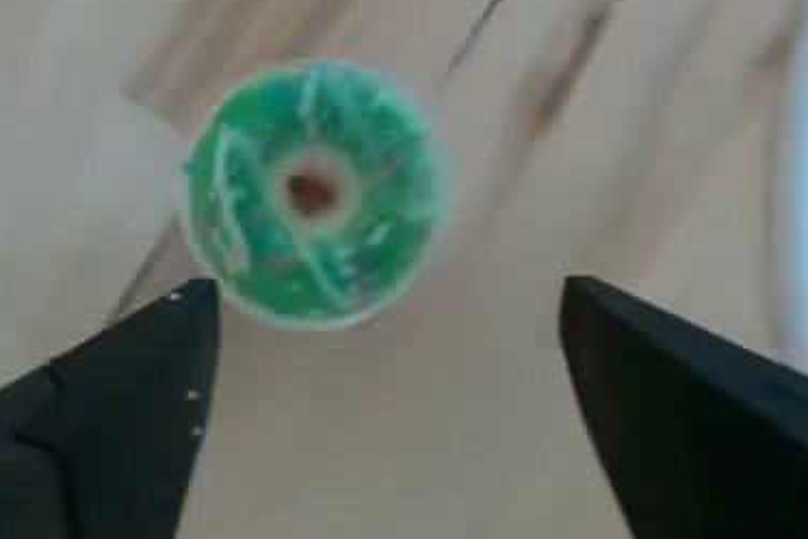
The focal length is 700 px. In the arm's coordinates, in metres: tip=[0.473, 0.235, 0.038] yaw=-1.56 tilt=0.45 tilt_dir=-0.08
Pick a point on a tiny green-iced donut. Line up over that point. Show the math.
Tiny green-iced donut: pixel (310, 193)
Where the gripper would land: (385, 306)
Offset right in the image ≈ -0.013 m
Offset up in the image ≈ 0.020 m
Image right, in the arm's axes = (cos(yaw), sin(yaw)) = (cos(-1.56), sin(-1.56)) = (0.011, -1.000)
Image up, in the arm's axes = (-sin(yaw), cos(yaw)) = (1.000, 0.011)
Move = offset right × image right + offset up × image up = -0.013 × (0.011, -1.000) + 0.020 × (1.000, 0.011) = (0.020, 0.013) m
Goal = tip + move = (0.473, 0.235) + (0.020, 0.013) = (0.493, 0.248) m
Length of the move = √(0.020² + 0.013²) = 0.024 m
Lined up already (within 0.02 m)? 0.024 ≥ 0.02, so no
